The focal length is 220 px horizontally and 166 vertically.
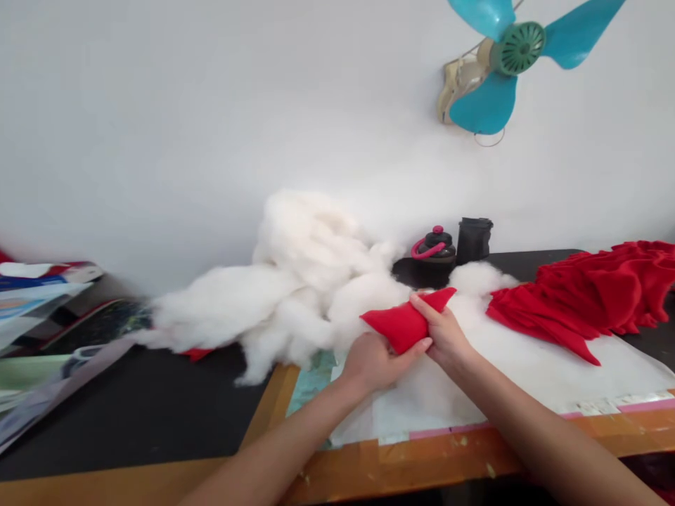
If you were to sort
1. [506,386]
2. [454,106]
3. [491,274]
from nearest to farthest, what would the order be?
[506,386]
[454,106]
[491,274]

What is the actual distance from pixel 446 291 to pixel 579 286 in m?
0.27

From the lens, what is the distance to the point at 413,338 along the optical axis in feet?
0.89

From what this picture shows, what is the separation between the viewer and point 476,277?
446 mm

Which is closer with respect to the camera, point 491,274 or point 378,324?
point 378,324

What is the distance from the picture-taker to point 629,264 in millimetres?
234

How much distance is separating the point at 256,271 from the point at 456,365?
389 mm

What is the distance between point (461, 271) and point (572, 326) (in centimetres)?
24.0

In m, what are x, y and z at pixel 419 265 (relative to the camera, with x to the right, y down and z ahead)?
(0.260, 0.054, 0.673)

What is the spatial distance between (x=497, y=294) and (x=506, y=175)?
0.42 metres

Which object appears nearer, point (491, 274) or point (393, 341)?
point (393, 341)

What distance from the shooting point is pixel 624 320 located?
0.26m

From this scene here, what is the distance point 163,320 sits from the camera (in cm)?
47.5

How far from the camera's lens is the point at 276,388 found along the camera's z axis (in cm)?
36.7

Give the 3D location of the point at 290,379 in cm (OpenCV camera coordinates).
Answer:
(-6.8, 26.1, 37.4)

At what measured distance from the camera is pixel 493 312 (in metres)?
0.38

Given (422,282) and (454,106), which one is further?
(422,282)

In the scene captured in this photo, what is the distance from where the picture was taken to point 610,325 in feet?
0.91

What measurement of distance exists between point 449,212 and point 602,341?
49.3cm

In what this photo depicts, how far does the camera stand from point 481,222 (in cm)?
50.0

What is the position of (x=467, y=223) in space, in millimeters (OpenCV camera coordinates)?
(336, -104, 520)

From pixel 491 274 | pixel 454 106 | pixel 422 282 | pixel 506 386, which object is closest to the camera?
pixel 506 386

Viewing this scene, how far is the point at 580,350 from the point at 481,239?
14.00 inches
